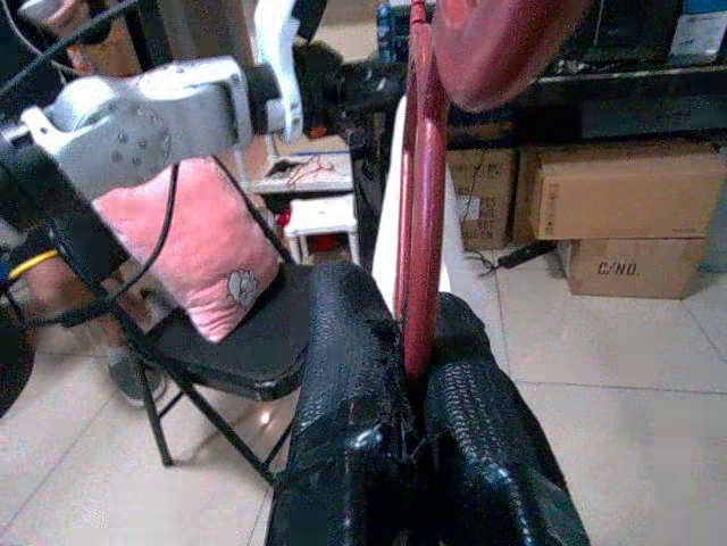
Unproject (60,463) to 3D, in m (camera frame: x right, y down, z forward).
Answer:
(-0.763, 0.486, 1.146)

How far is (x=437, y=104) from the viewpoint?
0.074 meters

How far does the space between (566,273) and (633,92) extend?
1.857 feet

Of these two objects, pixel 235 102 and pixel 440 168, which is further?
pixel 235 102

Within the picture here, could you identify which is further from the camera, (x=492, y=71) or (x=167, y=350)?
(x=167, y=350)

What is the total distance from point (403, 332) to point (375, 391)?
0.013m

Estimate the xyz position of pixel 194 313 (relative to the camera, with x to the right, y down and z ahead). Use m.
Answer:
(-0.334, 0.087, 0.897)

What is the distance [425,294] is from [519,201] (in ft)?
5.133

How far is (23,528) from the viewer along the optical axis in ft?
3.311

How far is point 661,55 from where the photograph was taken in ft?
3.433

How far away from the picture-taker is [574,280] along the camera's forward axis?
4.412 feet

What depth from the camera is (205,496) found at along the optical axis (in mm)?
1021

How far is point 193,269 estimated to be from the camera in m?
0.863

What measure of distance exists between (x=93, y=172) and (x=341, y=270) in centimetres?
23.3

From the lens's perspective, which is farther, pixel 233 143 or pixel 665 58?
pixel 665 58

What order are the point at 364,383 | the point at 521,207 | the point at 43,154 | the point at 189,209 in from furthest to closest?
the point at 521,207
the point at 189,209
the point at 43,154
the point at 364,383

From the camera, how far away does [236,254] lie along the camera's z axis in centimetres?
91.4

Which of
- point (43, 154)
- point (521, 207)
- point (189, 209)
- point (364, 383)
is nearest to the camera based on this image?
point (364, 383)

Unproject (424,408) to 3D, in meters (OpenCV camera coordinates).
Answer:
(0.008, 0.020, 0.064)

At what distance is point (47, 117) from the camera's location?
0.262 metres

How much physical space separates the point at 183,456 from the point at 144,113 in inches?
41.60

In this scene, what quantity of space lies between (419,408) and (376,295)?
0.091 feet

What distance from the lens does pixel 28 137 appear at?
25.1cm
